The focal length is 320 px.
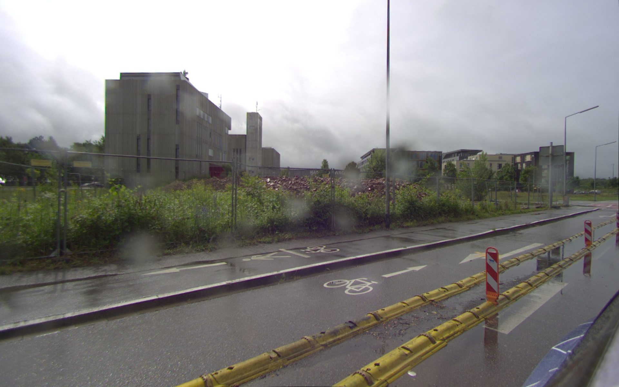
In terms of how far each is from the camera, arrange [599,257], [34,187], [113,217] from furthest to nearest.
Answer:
[34,187], [599,257], [113,217]

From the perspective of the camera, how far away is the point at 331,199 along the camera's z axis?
10411mm

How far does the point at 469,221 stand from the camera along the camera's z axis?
573 inches

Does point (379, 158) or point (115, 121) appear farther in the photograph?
point (115, 121)

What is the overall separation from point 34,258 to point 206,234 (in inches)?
123

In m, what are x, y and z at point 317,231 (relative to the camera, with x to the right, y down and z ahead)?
(0.38, 1.23, 9.71)

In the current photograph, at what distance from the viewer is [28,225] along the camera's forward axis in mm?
5513

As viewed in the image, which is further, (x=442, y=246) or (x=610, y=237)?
(x=610, y=237)

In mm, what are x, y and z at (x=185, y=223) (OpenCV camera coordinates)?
(-2798, 768, 7447)

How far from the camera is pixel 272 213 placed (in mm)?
9141

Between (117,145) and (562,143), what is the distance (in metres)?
76.6

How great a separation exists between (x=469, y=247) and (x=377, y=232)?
2783 mm

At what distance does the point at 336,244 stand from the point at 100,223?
22.1ft

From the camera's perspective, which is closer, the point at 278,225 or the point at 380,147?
the point at 278,225

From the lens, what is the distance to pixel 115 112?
7049cm

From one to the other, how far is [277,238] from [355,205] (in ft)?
12.3

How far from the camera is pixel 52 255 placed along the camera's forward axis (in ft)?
18.7

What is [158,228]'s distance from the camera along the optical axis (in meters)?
7.10

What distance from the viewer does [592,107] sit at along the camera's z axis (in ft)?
94.3

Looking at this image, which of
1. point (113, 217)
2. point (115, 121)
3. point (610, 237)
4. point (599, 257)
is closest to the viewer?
point (113, 217)

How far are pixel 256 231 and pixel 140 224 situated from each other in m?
2.95

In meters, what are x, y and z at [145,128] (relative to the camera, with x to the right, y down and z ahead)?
(-34.99, -12.93, 70.26)

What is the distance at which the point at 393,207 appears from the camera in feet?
41.9
